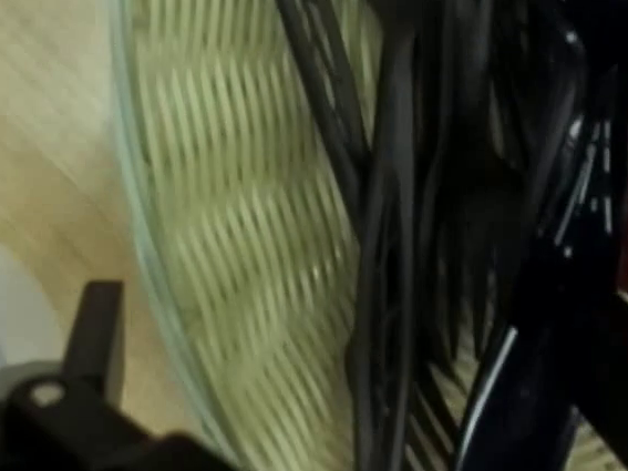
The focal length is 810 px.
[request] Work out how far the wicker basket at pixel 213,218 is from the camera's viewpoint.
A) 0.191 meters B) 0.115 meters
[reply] A
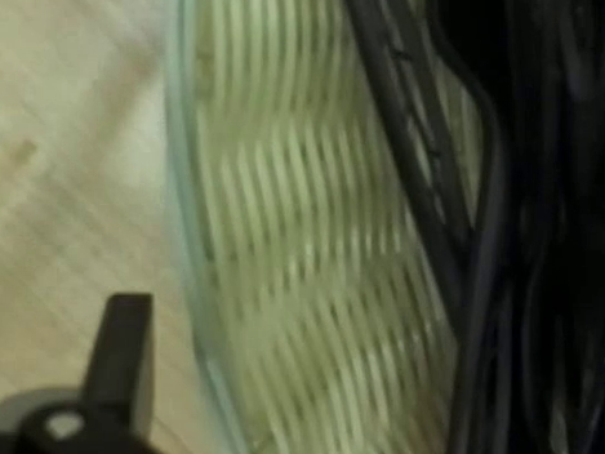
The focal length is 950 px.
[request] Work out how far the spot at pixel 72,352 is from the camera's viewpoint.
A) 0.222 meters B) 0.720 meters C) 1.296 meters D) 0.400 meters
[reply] A
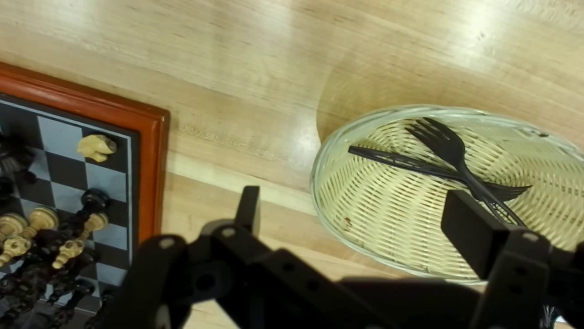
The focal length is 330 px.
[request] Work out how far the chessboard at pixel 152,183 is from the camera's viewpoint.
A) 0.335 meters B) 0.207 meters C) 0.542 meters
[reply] A
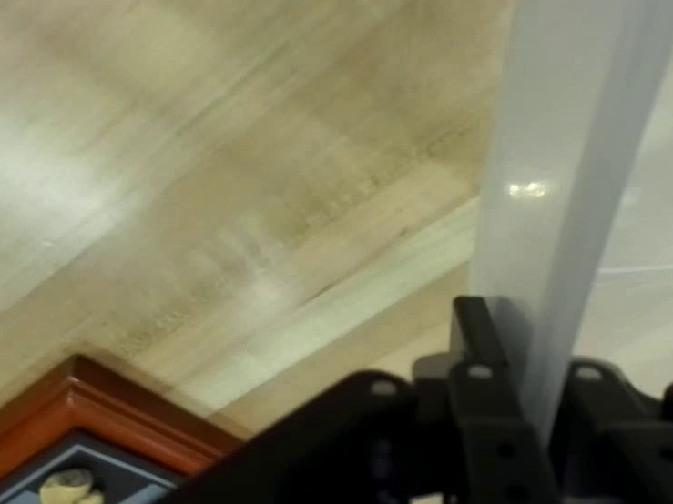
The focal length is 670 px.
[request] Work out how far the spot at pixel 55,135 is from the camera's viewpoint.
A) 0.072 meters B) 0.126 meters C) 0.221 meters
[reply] C
